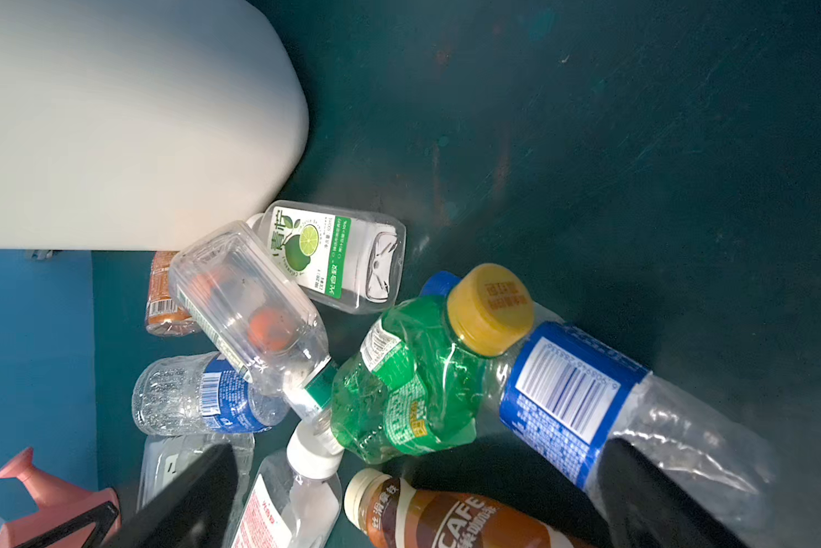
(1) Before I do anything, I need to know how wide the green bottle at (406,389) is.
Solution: The green bottle at (406,389) measures 61 mm across.
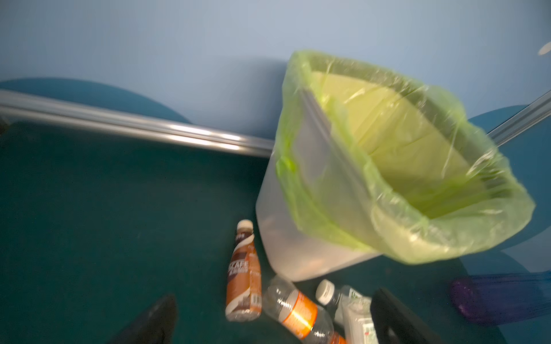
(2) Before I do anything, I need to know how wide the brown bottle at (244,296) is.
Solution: The brown bottle at (244,296) measures 54 mm across.
